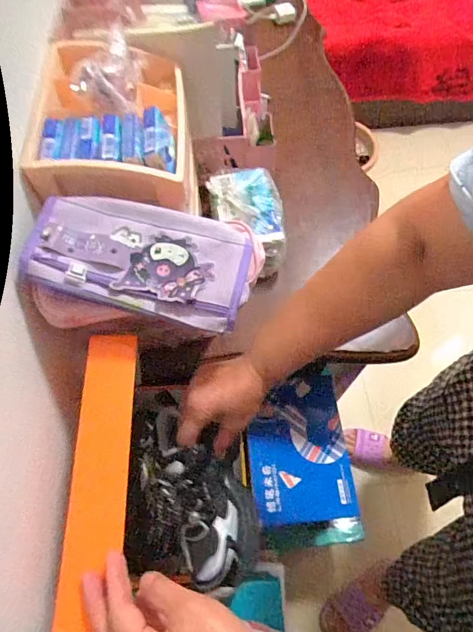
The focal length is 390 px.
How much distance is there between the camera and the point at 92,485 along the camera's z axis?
370 mm

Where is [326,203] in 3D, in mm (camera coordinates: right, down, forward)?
(168, -210, 726)

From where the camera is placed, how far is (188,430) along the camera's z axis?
0.421 meters

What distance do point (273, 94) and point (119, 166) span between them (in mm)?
614

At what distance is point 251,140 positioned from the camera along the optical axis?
67.6cm

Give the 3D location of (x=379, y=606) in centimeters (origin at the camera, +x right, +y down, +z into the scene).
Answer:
(35.4, 71.9, 96.4)

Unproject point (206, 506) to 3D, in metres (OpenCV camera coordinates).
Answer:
(-0.032, 0.204, 0.417)

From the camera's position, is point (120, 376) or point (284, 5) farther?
point (284, 5)

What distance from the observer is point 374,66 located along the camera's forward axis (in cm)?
136.6

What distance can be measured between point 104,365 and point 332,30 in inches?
89.31

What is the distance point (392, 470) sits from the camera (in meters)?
1.113

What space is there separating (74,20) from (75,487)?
61.3 centimetres

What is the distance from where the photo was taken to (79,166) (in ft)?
1.333

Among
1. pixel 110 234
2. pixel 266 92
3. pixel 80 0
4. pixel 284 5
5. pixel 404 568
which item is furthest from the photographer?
pixel 284 5

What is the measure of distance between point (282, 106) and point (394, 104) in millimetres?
930

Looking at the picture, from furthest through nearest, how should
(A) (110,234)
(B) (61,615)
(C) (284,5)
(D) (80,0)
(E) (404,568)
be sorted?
1. (C) (284,5)
2. (E) (404,568)
3. (D) (80,0)
4. (A) (110,234)
5. (B) (61,615)

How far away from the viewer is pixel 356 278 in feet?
1.207

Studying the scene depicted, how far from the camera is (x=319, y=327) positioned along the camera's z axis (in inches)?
15.74

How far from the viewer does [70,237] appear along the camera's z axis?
1.283ft

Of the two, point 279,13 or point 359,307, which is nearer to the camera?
point 359,307

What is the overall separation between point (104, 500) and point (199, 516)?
10.7 cm

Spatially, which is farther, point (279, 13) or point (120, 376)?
point (279, 13)

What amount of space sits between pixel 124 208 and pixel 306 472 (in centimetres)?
51.7
